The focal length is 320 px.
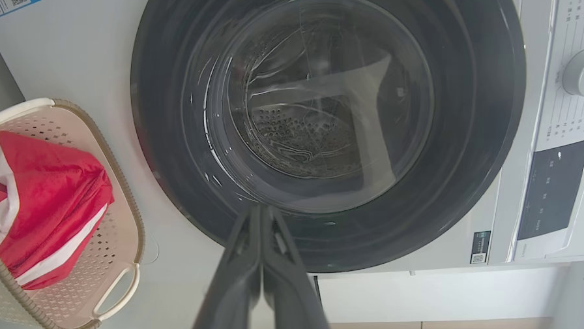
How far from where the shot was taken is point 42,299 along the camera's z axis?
0.354m

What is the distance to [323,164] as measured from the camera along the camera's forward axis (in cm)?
50.3

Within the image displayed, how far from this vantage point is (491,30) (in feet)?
1.174

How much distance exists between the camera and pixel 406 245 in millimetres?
447

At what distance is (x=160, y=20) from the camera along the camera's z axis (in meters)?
0.362

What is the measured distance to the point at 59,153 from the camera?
0.376 meters

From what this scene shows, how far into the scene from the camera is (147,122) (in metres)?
0.407

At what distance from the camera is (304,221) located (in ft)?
1.611

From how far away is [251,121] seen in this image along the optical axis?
0.487 m
